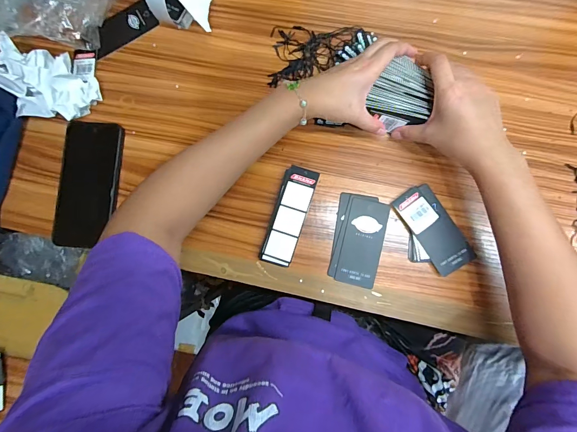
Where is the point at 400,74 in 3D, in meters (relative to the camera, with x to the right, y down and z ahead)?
(0.131, -0.165, 0.370)

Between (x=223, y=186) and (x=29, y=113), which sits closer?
(x=223, y=186)

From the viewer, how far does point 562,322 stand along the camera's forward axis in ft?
0.92

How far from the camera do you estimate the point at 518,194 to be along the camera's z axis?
30.5cm

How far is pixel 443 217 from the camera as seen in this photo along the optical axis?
399mm

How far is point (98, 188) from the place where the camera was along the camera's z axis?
43.1cm

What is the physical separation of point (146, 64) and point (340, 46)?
0.899 feet

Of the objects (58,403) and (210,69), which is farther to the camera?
(210,69)

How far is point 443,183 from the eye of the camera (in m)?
0.41

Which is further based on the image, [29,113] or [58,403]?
[29,113]

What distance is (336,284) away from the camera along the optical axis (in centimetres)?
40.6

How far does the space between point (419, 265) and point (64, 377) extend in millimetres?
371

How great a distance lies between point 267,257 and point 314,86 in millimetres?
211

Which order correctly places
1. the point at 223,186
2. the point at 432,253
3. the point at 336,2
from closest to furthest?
the point at 223,186, the point at 432,253, the point at 336,2

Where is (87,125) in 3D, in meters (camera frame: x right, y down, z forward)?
(-0.275, -0.124, 0.435)

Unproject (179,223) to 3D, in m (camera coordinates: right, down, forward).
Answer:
(-0.106, 0.007, 0.310)

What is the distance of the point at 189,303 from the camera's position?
2.354ft

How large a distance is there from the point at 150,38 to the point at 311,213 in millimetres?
347

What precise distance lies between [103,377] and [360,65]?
1.214ft

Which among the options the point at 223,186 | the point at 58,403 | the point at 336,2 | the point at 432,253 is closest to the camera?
the point at 58,403

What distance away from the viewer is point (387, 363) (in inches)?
16.42

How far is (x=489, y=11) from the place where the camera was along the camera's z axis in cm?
42.4

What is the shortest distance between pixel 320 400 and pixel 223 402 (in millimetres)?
87
